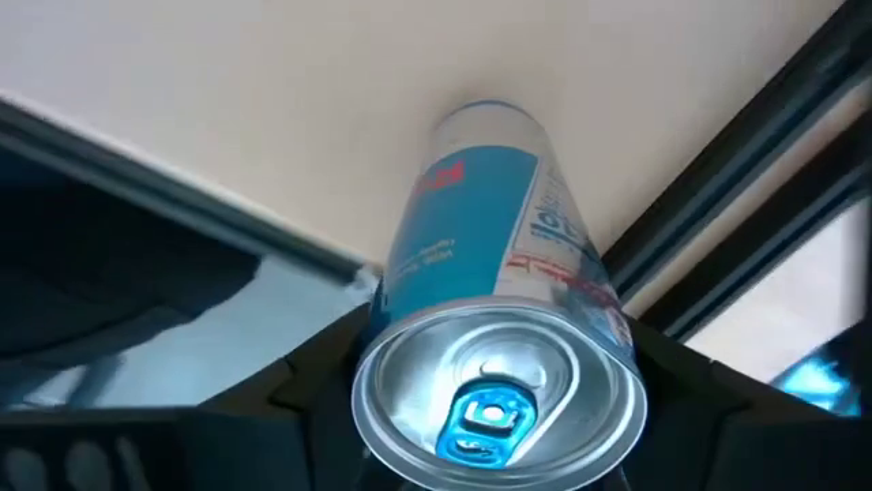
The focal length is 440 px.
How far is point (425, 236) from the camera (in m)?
0.085
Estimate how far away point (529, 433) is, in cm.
7.7
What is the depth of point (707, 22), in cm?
16.3
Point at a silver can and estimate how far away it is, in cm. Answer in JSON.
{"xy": [500, 407], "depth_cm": 7.3}
